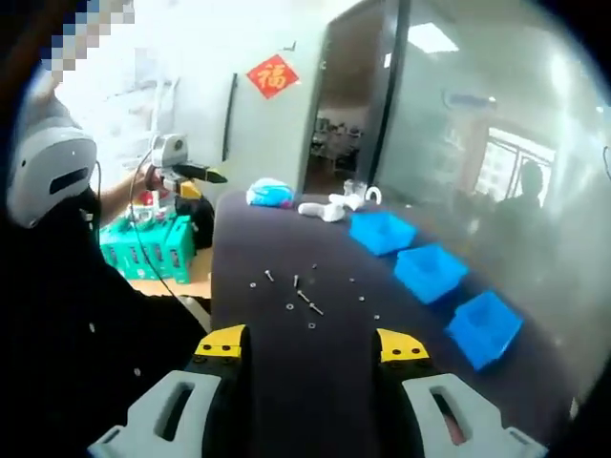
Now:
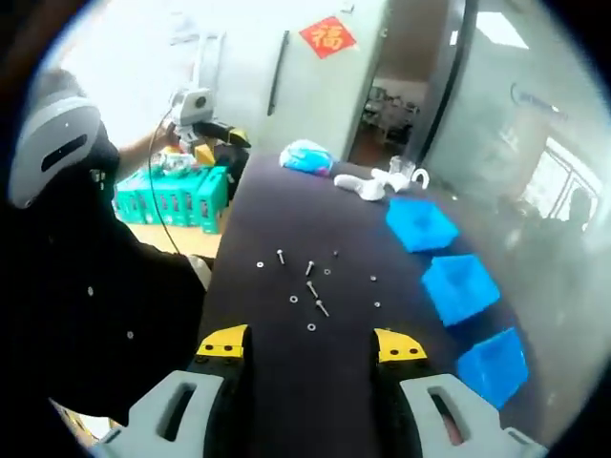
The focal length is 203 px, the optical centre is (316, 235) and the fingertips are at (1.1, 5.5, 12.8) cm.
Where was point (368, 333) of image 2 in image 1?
[369, 332]
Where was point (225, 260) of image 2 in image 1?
[221, 285]
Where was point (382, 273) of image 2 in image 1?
[358, 275]
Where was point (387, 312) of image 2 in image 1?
[372, 304]
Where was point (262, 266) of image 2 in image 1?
[254, 286]
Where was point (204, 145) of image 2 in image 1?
[189, 181]
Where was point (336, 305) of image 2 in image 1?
[327, 306]
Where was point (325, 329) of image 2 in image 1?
[323, 327]
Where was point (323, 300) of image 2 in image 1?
[315, 303]
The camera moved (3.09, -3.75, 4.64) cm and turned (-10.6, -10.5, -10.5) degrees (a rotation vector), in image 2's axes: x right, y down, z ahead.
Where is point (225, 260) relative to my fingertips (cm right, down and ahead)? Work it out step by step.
In image 1: (221, 285)
Lens distortion: too large to triangulate
Depth by eye ≈ 28.2 cm
Right of the camera ≈ -13.6 cm
Down from the camera ≈ 3.7 cm
Offset = (right, down, depth) − fingertips = (-13.6, 3.7, 28.2) − (1.1, 5.5, 12.8) = (-14.7, -1.8, 15.4) cm
Would the fingertips close on that exact spot? no
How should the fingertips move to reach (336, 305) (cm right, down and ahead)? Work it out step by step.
In image 1: (327, 306)
Lens distortion: small
Corrected for the turn = (327, 306) rotated by (10.6, 10.5, 10.5) degrees = (354, 271)
Parallax in y = 271 − 305 = -34 px
Pixels from centre = 271 − 235 = 36 px
Depth = (focal length × move down − pixels from centre × move ahead) / parallax = (203 × (-3.75) − 36 × 4.64) / (-34) = (-761.25 − 167.04) / (-34) = -928.29 / (-34) = 27.3 cm
Right of the camera ≈ 2.8 cm
Down from the camera ≈ 9.9 cm
Offset = (right, down, depth) − fingertips = (2.8, 9.9, 27.3) − (1.1, 5.5, 12.8) = (1.7, 4.4, 14.5) cm
Would the fingertips close on that exact spot? no
